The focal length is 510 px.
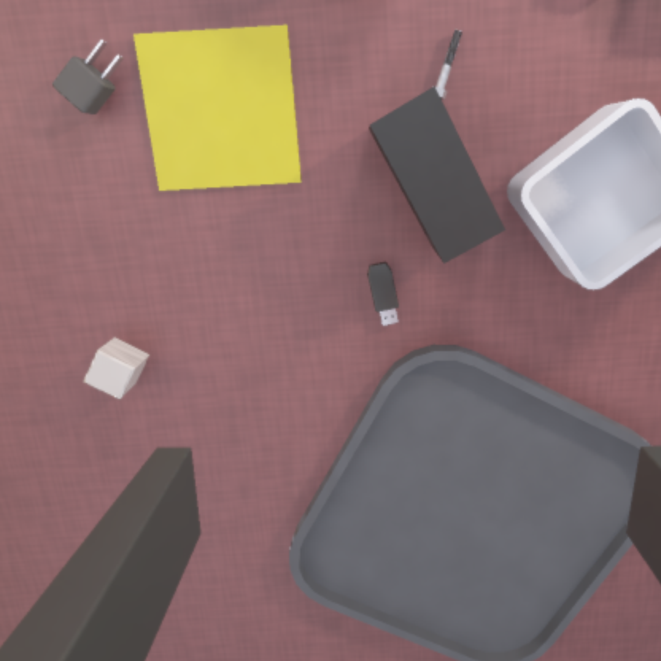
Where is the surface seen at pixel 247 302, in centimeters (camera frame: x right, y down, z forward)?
(-6.2, -2.2, 39.0)

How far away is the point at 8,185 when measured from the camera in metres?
0.37

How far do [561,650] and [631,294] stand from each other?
0.35 meters

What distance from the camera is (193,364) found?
41.0cm

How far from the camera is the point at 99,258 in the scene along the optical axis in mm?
386

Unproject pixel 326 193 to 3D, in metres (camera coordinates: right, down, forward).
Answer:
(-0.003, -0.098, 0.360)

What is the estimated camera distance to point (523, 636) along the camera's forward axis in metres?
0.48

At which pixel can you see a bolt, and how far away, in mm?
(448, 64), 320 mm

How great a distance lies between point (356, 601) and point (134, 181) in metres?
0.40

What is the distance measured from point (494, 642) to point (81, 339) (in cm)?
45.1

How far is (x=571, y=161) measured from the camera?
33.9cm

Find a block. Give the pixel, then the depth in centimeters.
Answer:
(437, 175), 30.1 centimeters

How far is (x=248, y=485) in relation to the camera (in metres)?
0.44

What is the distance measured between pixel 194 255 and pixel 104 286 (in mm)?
73

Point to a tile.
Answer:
(220, 107)

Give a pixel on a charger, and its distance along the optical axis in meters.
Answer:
[86,81], 0.328 meters

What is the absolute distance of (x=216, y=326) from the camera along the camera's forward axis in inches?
15.67

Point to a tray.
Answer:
(609, 193)

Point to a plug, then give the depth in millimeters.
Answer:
(383, 291), 371 millimeters

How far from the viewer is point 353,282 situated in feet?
1.25
